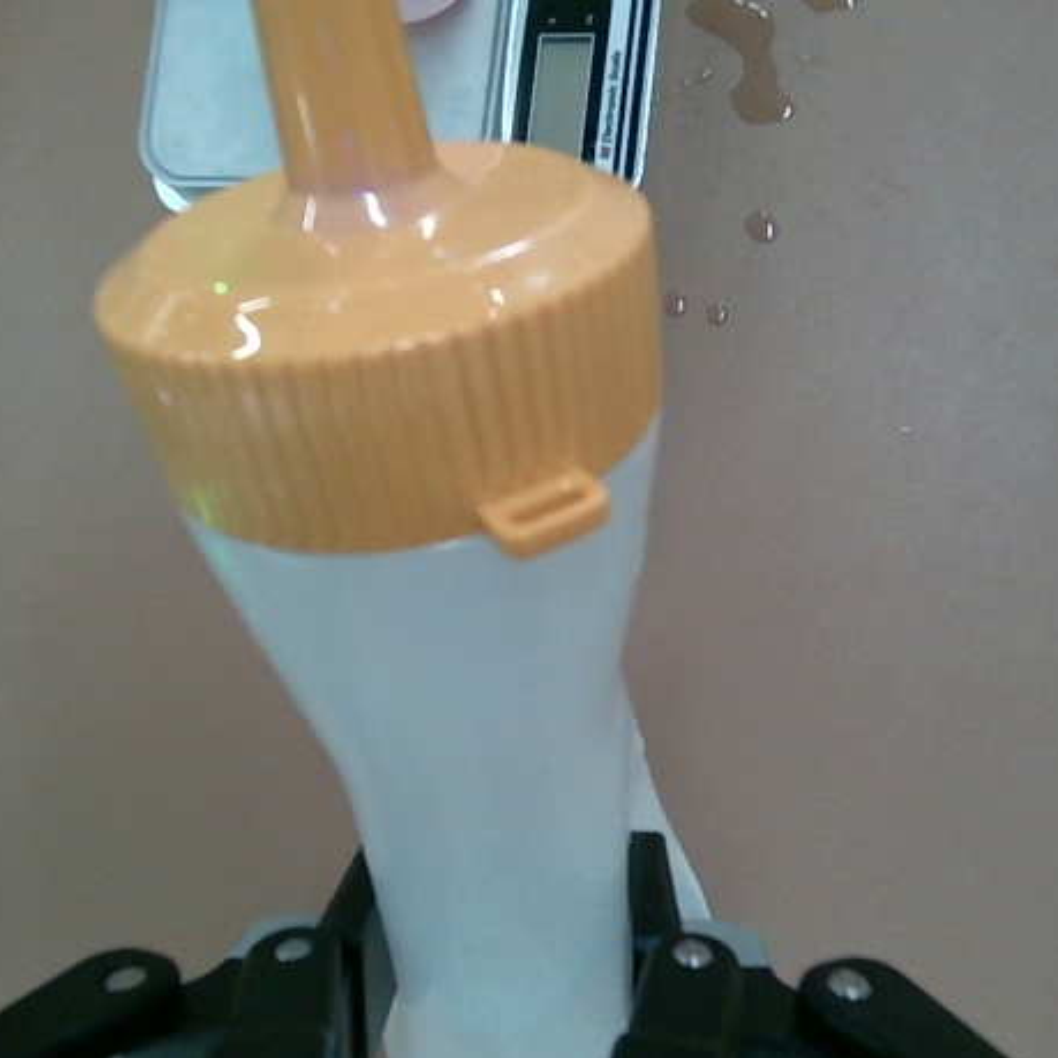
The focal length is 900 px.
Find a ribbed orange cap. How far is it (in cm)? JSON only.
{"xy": [393, 344], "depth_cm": 6.2}
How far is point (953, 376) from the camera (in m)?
0.318
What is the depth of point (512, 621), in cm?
7.9
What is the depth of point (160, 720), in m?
0.374
